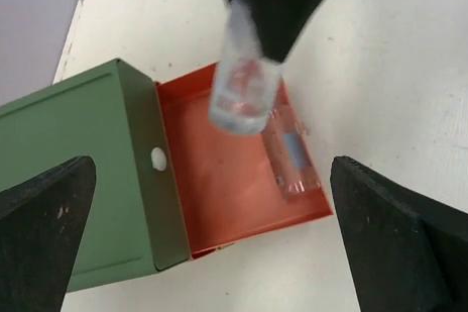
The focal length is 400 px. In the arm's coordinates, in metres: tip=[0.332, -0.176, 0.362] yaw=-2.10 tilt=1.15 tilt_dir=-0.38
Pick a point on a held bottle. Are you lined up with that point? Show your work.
Held bottle: pixel (244, 88)
Going straight down, the gripper lands at: (309, 199)
Offset right in the picture ≈ -0.001 m
Offset up in the picture ≈ 0.047 m
Picture right, in the arm's axes = (cos(yaw), sin(yaw)) = (cos(-2.10), sin(-2.10)) = (-0.505, -0.863)
Picture up, in the arm's axes = (-sin(yaw), cos(yaw)) = (0.863, -0.505)
Move = offset right · picture right + offset up · picture up = -0.001 · (-0.505, -0.863) + 0.047 · (0.863, -0.505) = (0.041, -0.023) m
Target = tip + move = (0.332, -0.176) + (0.041, -0.023) = (0.373, -0.199) m
Length of the move = √(0.041² + (-0.023)²) = 0.047 m
Lined up (within 0.02 m)? 0.047 ≥ 0.02, so no
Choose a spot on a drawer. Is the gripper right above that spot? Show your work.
Drawer: pixel (224, 188)
Going straight down, the gripper lands at: (309, 199)
Offset right in the picture ≈ -0.097 m
Offset up in the picture ≈ 0.015 m
Picture right, in the arm's axes = (cos(yaw), sin(yaw)) = (cos(-2.10), sin(-2.10)) = (-0.505, -0.863)
Picture up, in the arm's axes = (-sin(yaw), cos(yaw)) = (0.863, -0.505)
Move = offset right · picture right + offset up · picture up = -0.097 · (-0.505, -0.863) + 0.015 · (0.863, -0.505) = (0.062, 0.076) m
Target = tip + move = (0.332, -0.176) + (0.062, 0.076) = (0.394, -0.100) m
Length of the move = √(0.062² + 0.076²) = 0.098 m
Lined up (within 0.02 m)? 0.098 ≥ 0.02, so no
